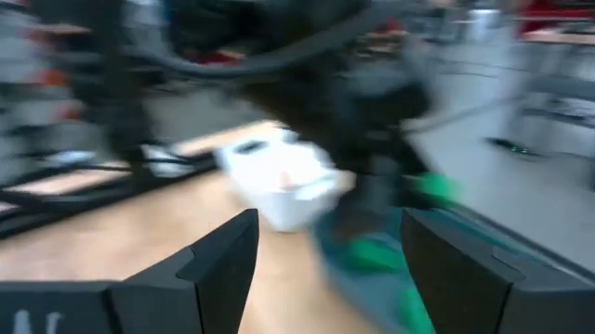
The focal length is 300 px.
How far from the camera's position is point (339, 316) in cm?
32.8

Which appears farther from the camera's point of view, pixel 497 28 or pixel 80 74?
pixel 497 28

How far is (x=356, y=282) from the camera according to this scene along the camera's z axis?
14.29 inches

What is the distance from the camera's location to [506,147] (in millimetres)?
2387

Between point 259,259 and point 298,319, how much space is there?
10.3 centimetres

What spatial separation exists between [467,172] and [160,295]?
238.9cm

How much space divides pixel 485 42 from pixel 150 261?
531.9 cm

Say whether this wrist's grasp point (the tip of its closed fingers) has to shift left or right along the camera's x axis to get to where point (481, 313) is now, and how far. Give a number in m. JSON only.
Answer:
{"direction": "right", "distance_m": 0.029}

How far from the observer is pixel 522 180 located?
6.548 ft

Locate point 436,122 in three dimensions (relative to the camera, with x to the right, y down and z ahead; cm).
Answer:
(131.1, -44.2, 286.2)

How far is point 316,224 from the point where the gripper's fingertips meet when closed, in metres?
0.24

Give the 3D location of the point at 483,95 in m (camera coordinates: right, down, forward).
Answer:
(2.087, -0.827, 3.371)

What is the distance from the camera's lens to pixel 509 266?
0.06 metres

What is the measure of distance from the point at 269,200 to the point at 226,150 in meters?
0.15

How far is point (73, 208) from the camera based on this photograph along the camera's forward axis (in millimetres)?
503

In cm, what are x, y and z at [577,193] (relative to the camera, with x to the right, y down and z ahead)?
(173.1, 15.7, 185.1)

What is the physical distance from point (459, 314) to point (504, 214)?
2.02m

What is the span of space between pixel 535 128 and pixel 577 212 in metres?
1.22

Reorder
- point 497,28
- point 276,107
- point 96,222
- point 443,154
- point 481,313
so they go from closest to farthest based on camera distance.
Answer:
point 481,313 → point 276,107 → point 96,222 → point 443,154 → point 497,28

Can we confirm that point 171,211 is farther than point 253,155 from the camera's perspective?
No

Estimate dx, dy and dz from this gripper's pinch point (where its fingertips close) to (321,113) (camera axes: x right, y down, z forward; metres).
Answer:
(0.006, -0.060, 0.118)

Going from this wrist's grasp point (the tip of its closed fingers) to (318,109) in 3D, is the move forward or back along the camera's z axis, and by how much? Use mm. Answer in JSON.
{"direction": "forward", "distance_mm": 116}

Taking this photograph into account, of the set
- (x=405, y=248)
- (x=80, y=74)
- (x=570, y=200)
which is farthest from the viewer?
(x=570, y=200)

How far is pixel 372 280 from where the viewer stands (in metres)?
0.36

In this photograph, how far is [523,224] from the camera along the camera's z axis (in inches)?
64.76

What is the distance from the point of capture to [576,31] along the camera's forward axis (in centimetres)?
215.0
